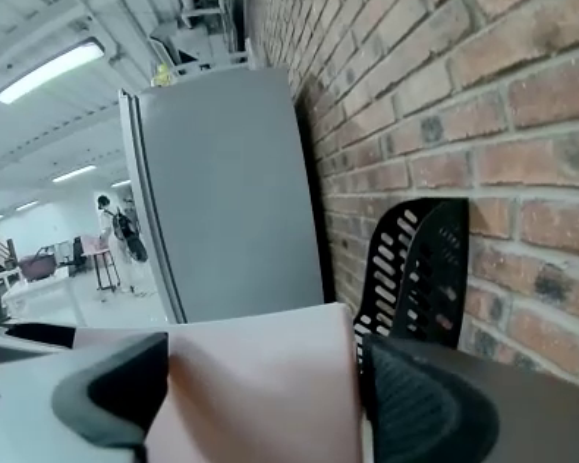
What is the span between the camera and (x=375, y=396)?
0.092 metres

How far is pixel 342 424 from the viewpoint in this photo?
87 mm

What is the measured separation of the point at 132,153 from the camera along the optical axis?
54.9cm

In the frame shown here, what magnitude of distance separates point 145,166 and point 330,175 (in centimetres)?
57.1

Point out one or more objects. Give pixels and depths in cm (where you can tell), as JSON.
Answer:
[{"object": "folder", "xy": [257, 444]}, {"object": "file holder", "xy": [419, 270], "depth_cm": 24.8}]

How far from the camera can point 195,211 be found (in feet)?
2.056

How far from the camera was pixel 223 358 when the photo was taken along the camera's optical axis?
0.098 metres

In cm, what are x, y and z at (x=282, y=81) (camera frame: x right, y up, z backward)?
(-1.4, 47.3, -62.1)

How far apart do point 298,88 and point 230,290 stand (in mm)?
762

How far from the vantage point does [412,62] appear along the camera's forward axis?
263mm

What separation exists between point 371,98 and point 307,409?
18.86 inches

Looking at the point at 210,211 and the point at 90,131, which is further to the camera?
the point at 90,131

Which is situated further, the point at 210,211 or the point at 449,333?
the point at 210,211

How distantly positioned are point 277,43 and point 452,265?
3.483 ft

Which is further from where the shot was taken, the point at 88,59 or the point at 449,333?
the point at 88,59

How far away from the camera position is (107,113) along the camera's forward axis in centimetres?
233.5

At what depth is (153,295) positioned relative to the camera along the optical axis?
113.87 inches

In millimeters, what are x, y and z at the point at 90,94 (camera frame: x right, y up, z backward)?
(-2471, 1771, -1877)
